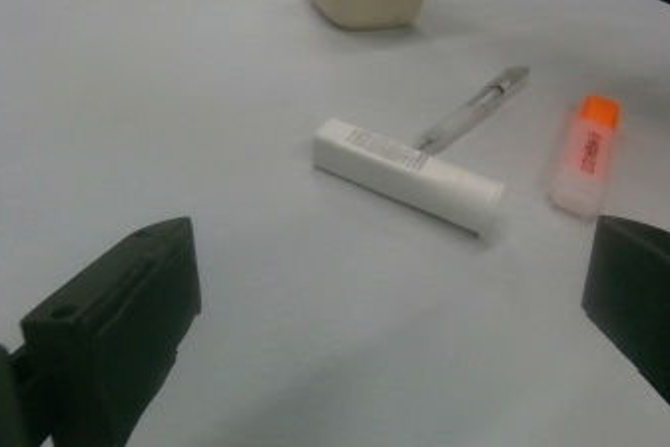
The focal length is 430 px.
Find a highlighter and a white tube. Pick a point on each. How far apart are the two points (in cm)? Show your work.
Highlighter: at (579, 182), depth ≈ 21.5 cm
White tube: at (359, 154), depth ≈ 19.8 cm
Gap across the image ≈ 11.0 cm
Depth gap = 21.5 - 19.8 = 1.7 cm
Distance = √(gap across the image² + depth gap²) = √(11.0² + 1.7²) = 11.1 cm
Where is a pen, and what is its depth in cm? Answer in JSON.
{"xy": [465, 118], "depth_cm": 26.1}
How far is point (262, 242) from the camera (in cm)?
17.9
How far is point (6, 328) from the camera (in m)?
0.140
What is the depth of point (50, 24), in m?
0.280
